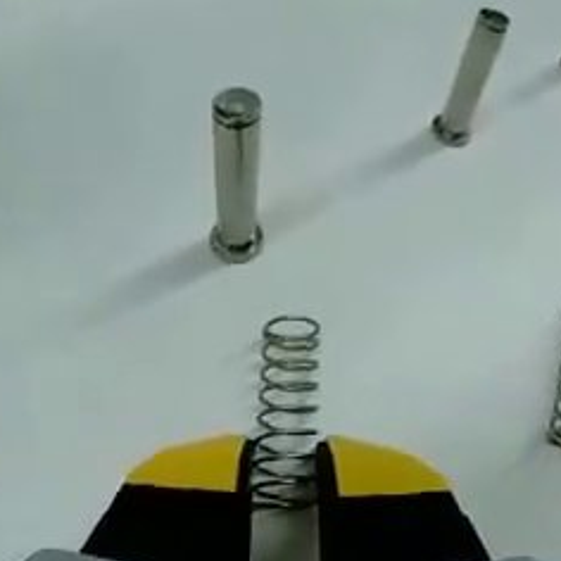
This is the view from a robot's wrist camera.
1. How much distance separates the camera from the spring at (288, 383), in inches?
5.2 inches
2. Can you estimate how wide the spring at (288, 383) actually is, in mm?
16 millimetres
